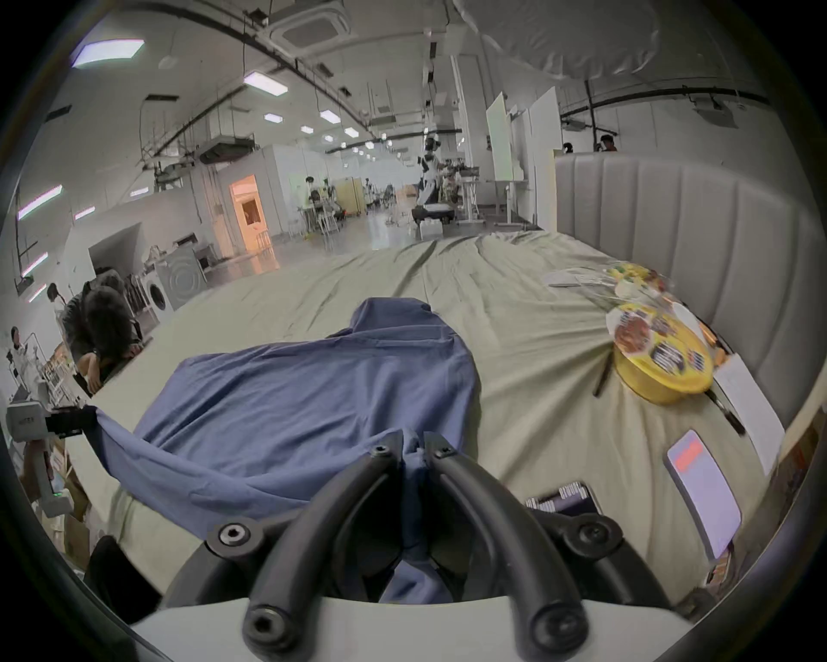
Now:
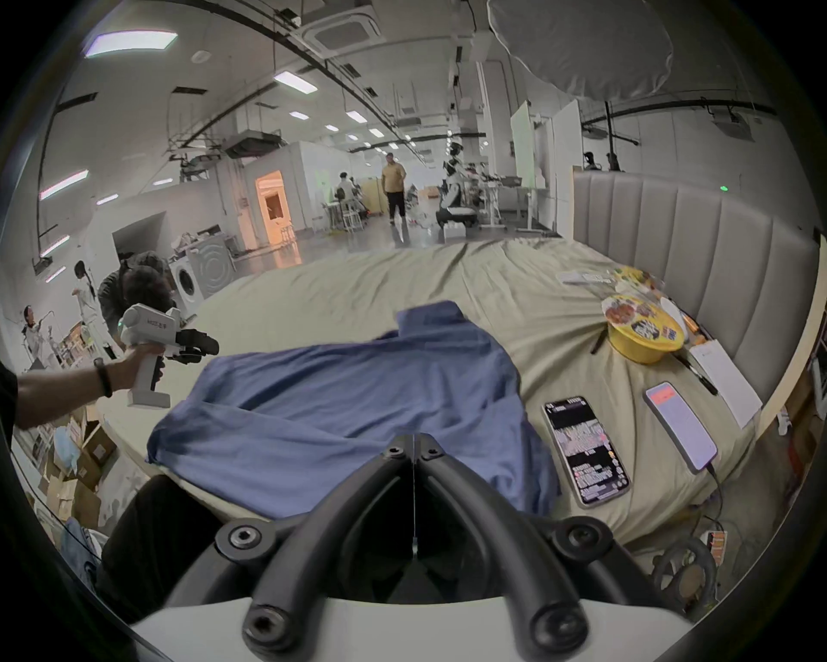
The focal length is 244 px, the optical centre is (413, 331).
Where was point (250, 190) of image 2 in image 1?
[225, 196]
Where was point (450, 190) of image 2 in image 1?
[425, 187]
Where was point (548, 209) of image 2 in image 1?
[528, 202]
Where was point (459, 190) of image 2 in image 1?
[435, 186]
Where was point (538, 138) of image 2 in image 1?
[515, 130]
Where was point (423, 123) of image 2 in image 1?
[399, 121]
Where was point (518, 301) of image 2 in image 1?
[492, 313]
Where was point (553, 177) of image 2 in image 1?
[532, 169]
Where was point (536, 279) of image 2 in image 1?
[515, 282]
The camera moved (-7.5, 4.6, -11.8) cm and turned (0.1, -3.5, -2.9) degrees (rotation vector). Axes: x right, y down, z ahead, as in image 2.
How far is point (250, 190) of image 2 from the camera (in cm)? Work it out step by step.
Same point in image 1: (225, 196)
Lens distortion: too large to triangulate
Estimated depth ≈ 552.8 cm
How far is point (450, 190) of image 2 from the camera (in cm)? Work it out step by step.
Same point in image 1: (425, 187)
Lens distortion: too large to triangulate
Estimated depth ≈ 370.1 cm
